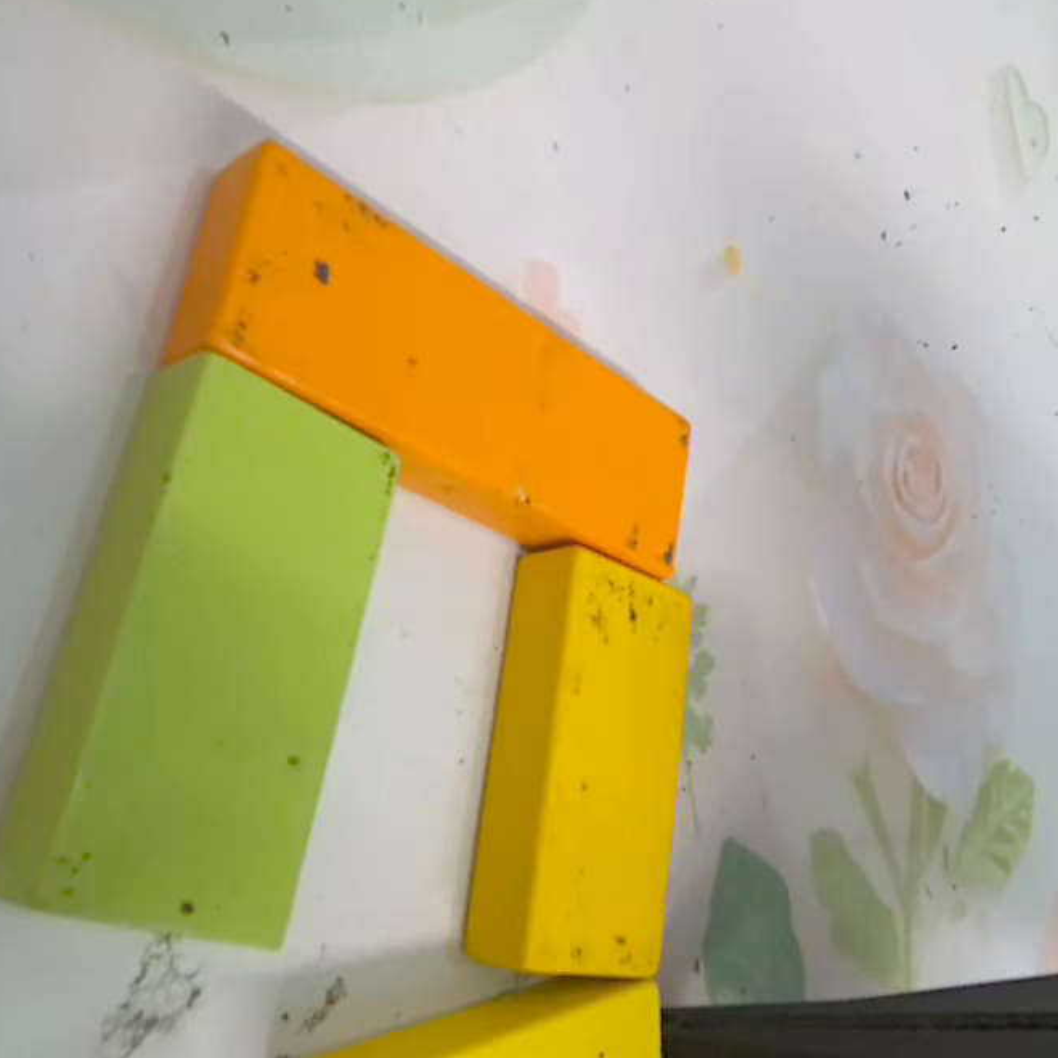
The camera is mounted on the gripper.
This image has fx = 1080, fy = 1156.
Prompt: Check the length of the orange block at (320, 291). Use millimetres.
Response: Approx. 84 mm

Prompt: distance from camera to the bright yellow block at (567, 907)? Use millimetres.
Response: Approx. 157 mm

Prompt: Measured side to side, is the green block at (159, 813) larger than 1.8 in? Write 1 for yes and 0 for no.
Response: 0

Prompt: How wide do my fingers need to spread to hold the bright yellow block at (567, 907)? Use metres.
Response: Approx. 0.031 m

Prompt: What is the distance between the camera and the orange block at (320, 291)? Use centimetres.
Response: Approx. 13.8 cm

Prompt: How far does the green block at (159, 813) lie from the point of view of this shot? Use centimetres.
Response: Approx. 11.7 cm

